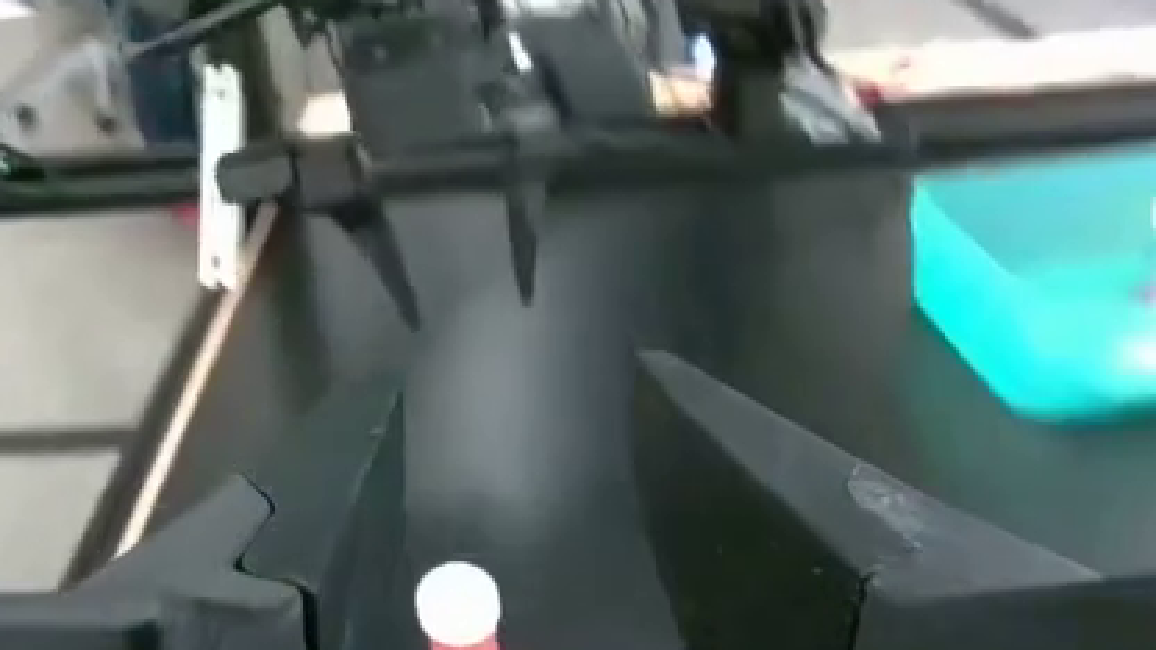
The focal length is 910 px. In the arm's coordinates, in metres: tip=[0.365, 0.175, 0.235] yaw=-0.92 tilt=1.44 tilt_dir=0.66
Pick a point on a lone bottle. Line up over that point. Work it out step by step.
Lone bottle: at (457, 643)
Where the gripper would land: below the image
Error right in the image ≈ -0.030 m
Error up in the image ≈ 0.108 m
Image right, in the arm's axes = (cos(yaw), sin(yaw)) = (cos(-0.92), sin(-0.92)) = (0.606, -0.796)
Image up, in the arm's axes = (-sin(yaw), cos(yaw)) = (0.796, 0.606)
Move = error right × image right + error up × image up = -0.030 × (0.606, -0.796) + 0.108 × (0.796, 0.606) = (0.068, 0.089) m
Target = tip + move = (0.365, 0.175) + (0.068, 0.089) = (0.433, 0.264) m
Distance to move = √(0.068² + 0.089²) = 0.112 m
Lined up already (within 0.02 m)? 0.112 ≥ 0.02, so no
